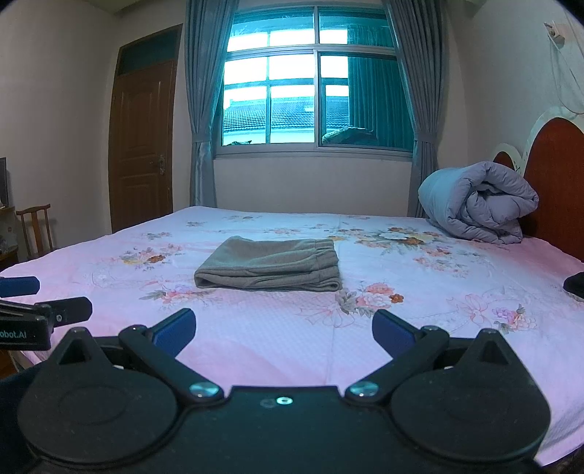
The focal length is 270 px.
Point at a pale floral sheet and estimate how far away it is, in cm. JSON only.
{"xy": [400, 265], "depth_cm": 64.6}
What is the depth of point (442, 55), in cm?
142.7
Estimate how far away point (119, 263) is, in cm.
65.5
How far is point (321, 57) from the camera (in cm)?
176.2
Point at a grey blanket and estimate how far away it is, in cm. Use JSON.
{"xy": [307, 264], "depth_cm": 52.8}
